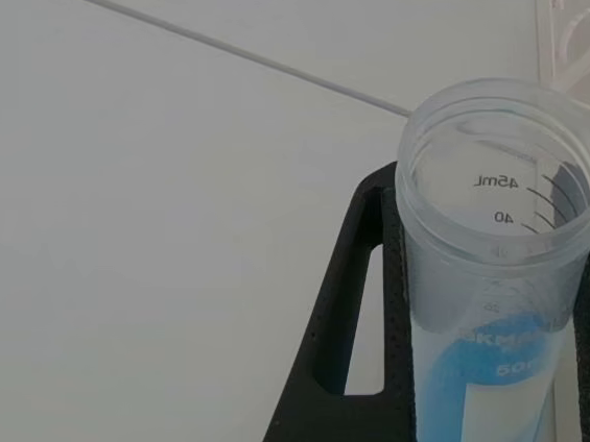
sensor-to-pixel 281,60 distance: 40.3cm
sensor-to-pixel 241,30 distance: 40.0cm
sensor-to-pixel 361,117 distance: 41.6cm
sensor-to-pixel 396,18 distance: 44.6cm
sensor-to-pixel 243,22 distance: 40.2cm
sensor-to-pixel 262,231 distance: 37.1cm
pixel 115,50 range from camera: 36.9cm
